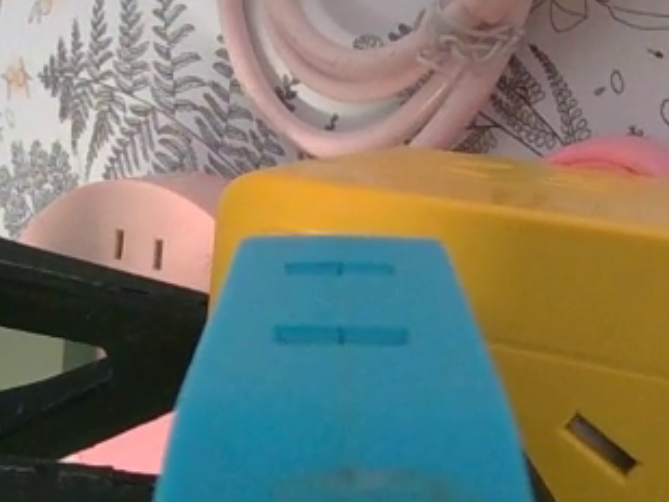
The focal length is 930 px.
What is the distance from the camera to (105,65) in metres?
0.311

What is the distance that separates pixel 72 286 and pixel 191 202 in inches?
3.39

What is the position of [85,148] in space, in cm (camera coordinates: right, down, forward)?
(-8.8, -3.6, 32.3)

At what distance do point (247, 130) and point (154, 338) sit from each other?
13.1 centimetres

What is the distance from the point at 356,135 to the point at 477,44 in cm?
4.9

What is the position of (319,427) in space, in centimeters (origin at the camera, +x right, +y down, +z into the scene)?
(-0.1, 1.1, 6.1)

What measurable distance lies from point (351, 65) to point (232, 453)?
0.543ft

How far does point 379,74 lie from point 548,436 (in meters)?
0.131

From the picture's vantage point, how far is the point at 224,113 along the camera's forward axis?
267 millimetres

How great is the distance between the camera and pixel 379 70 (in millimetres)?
213

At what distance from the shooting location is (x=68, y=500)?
0.325ft

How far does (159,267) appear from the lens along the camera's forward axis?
0.732 feet

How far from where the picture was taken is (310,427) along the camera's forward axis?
0.061 metres

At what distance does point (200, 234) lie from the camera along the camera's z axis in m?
0.214

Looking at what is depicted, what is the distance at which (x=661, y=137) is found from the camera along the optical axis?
176 mm

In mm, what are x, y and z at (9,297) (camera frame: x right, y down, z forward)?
(-46, 7, 131)

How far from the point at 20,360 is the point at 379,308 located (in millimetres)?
145

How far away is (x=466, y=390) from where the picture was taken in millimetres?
65
